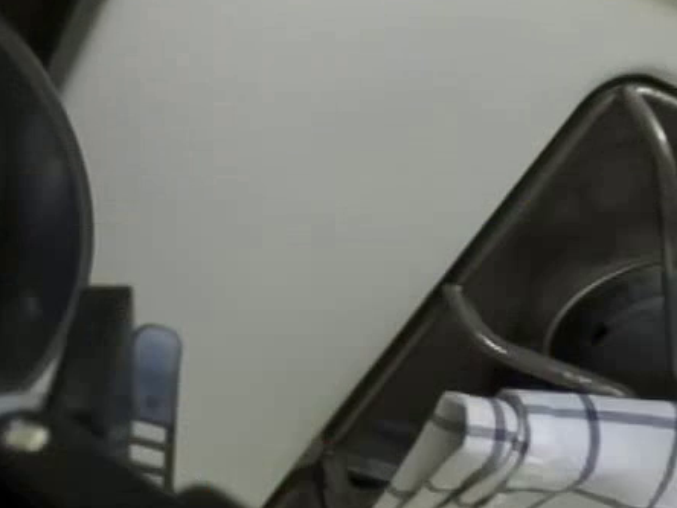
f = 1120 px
How much distance separates the camera from the point at [342, 301]?
Options: 44.2 cm | 25.2 cm | 14.3 cm
-> 44.2 cm
How much distance separates the camera from the point at [571, 23]?
Options: 37.7 cm | 11.7 cm | 21.0 cm
-> 37.7 cm
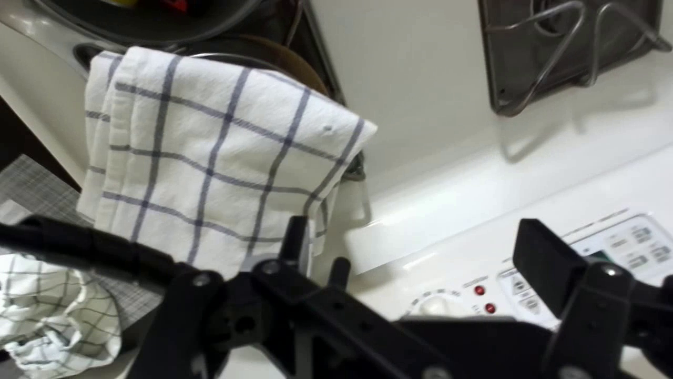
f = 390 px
How much distance separates the camera from the point at [614, 107]?
Options: 51.6 cm | 34.9 cm
-> 51.6 cm
How much distance separates the camera from the point at [498, 246]?
Options: 48.3 cm | 32.6 cm
-> 48.3 cm
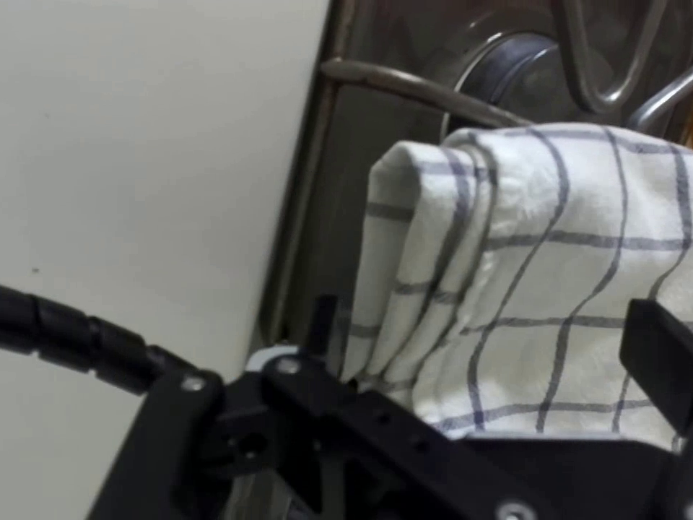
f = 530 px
How much distance separates the camera from the point at [119, 98]?
Options: 8.7 cm | 27.0 cm | 15.3 cm | 47.5 cm
-> 15.3 cm
How much distance separates the camera from the point at [223, 443]?
Options: 6.1 cm | 1.8 cm | 3.3 cm | 11.2 cm
-> 11.2 cm
